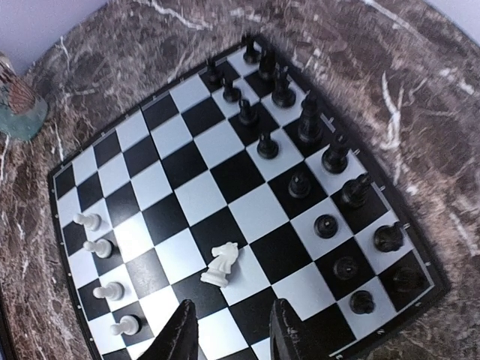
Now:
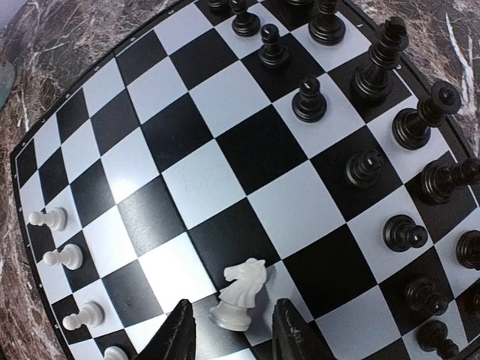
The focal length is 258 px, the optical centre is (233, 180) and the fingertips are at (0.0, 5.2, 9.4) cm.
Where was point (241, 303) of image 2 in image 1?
[221, 268]
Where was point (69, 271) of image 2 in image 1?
[99, 259]
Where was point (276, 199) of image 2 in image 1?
[245, 206]
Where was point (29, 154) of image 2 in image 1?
[68, 174]
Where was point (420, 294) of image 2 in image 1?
[344, 268]
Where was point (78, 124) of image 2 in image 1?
[112, 156]
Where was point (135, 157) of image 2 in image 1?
[155, 180]
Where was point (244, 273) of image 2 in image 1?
[224, 250]
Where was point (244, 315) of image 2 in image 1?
[223, 278]
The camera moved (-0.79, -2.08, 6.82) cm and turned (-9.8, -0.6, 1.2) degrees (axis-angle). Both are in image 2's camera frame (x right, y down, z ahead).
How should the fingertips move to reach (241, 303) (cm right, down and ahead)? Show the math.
In image 1: (221, 268)
Lens distortion: large, but it has little effect on this depth
With the camera's turn undone = (221, 268) rotated by (9.8, 0.6, -1.2) degrees = (225, 221)
Shift in y = 221 − 303 = -82 px
Pixels from centre = 221 − 180 = 41 px
Depth = (focal length × move down − pixels from centre × move ahead) ÷ shift = (258 × (-2.08) − 41 × 6.82) ÷ (-82) = (-536.64 − 279.62) ÷ (-82) = -816.26 ÷ (-82) = 10.0 cm
Right of the camera ≈ 0.4 cm
Down from the camera ≈ 5.1 cm
From the fingertips = (right, down, depth) − fingertips = (0.4, 5.1, 10.0) − (0.0, 5.2, 9.4) = (0.4, -0.1, 0.6) cm
Between the fingers? maybe
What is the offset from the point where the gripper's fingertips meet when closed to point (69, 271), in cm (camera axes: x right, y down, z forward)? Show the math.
In image 1: (99, 259)
Lens distortion: large, but it has little effect on this depth
With the camera's turn undone = (99, 259) rotated by (9.8, 0.6, -1.2) degrees = (108, 215)
Shift in y = 215 − 271 = -56 px
Pixels from centre = 215 − 180 = 35 px
Depth = (focal length × move down − pixels from centre × move ahead) ÷ shift = (258 × (-2.08) − 35 × 6.82) ÷ (-56) = (-536.64 − 238.7) ÷ (-56) = -775.34 ÷ (-56) = 13.8 cm
Right of the camera ≈ -10.7 cm
Down from the camera ≈ 6.0 cm
From the fingertips = (right, down, depth) − fingertips = (-10.7, 6.0, 13.8) − (0.0, 5.2, 9.4) = (-10.7, 0.8, 4.4) cm
Between the fingers? no
